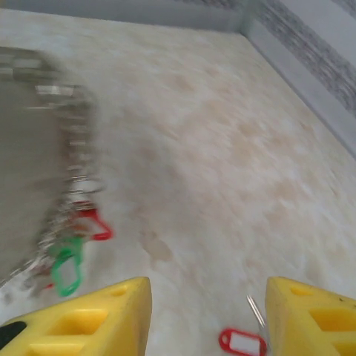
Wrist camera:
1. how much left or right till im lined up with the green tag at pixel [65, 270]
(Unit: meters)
Left 0.14 meters
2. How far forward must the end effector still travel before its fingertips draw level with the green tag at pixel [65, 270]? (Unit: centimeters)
About 14 centimeters
